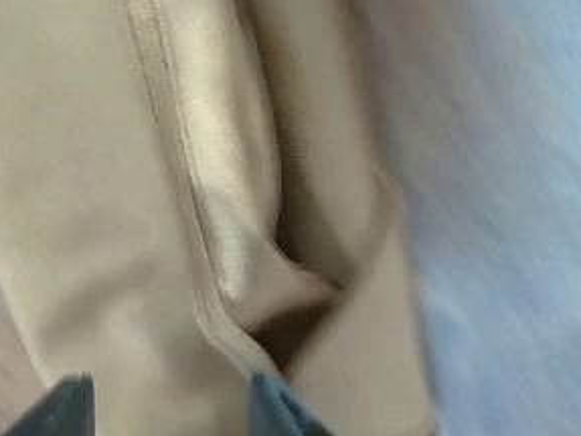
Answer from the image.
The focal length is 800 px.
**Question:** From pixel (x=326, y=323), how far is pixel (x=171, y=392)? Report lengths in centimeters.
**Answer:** 3.9 cm

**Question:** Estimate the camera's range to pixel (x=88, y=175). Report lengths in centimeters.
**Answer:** 16.4 cm

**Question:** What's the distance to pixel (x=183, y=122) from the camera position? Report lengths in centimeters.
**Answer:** 15.5 cm

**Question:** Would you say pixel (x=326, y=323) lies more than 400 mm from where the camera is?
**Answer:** No

